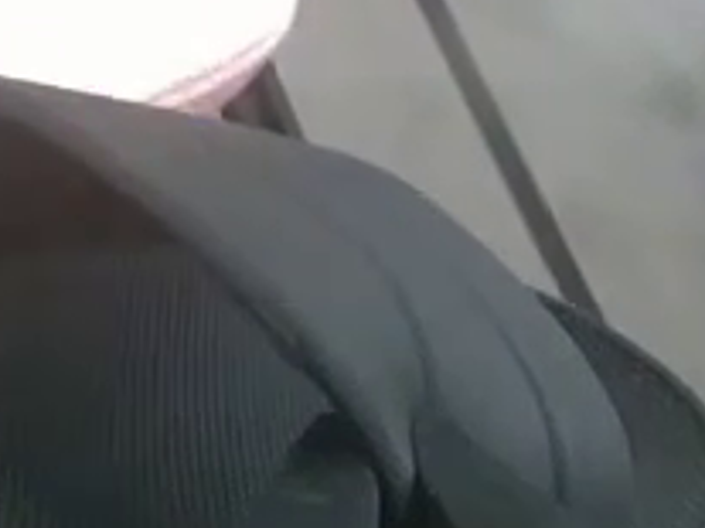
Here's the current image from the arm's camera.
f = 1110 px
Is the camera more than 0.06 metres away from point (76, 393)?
yes
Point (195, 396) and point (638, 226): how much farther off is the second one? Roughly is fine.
1.97 metres
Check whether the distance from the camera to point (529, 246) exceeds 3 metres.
no
